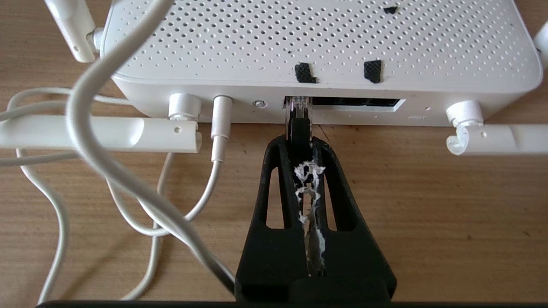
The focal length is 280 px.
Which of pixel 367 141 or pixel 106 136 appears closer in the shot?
pixel 106 136

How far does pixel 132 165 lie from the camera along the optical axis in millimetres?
134

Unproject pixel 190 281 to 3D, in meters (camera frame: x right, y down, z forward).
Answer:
(-0.035, 0.053, 0.118)

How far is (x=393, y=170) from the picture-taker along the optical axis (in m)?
0.14

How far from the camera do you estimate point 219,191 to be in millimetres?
132

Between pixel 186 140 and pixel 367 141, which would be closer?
pixel 186 140

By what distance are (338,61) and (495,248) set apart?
11.3cm

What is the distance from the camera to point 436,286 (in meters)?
0.12

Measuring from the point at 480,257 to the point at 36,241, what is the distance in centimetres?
19.8

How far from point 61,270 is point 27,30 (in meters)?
0.14

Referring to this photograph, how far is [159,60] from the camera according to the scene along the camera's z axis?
4.48 inches

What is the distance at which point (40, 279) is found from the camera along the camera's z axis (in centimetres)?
11.5

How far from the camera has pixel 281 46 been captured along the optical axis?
4.66 inches

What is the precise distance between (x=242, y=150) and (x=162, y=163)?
0.04 m

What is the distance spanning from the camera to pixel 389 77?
0.383 feet

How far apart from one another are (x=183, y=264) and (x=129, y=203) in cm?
3.7

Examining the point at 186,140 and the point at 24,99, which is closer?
the point at 186,140

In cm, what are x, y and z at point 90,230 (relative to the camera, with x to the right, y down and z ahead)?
(-8.0, 3.3, 12.2)

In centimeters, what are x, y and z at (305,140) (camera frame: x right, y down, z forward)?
(1.3, -0.6, 11.1)

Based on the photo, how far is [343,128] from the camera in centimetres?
14.7
